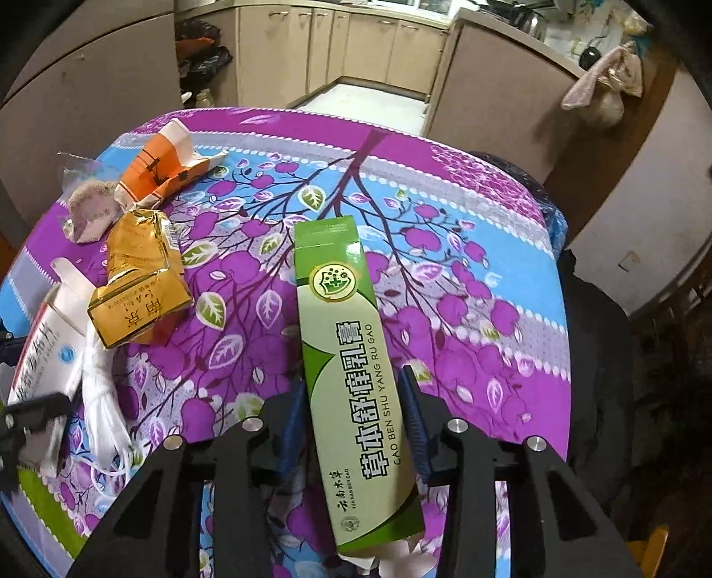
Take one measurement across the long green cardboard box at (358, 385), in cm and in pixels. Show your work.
True size ≈ 3.6 cm
Endpoints: (308, 395), (394, 378)
Size in pixels = sqrt((394 - 308)^2 + (395 - 378)^2) = 88 px
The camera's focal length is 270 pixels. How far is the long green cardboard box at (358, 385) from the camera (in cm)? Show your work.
Depth = focal length * true size / size in pixels = 270 * 3.6 / 88 = 11.0 cm
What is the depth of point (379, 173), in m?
0.229
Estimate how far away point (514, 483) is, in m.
0.061
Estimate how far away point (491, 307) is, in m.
0.171
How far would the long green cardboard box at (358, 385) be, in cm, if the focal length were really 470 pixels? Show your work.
Depth = focal length * true size / size in pixels = 470 * 3.6 / 88 = 19.2 cm
